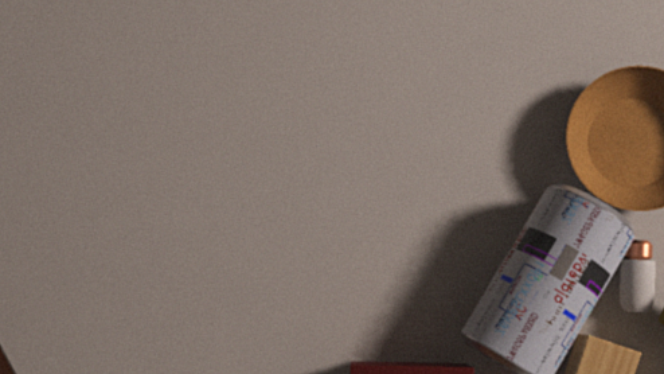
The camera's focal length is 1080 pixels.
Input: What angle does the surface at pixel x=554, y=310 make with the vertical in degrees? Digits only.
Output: 77
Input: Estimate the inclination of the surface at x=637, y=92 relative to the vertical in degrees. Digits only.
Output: 51
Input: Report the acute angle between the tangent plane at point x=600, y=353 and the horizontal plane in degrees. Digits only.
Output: 0
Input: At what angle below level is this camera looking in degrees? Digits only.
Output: 83
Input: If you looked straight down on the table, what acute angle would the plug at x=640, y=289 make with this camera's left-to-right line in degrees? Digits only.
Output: 87
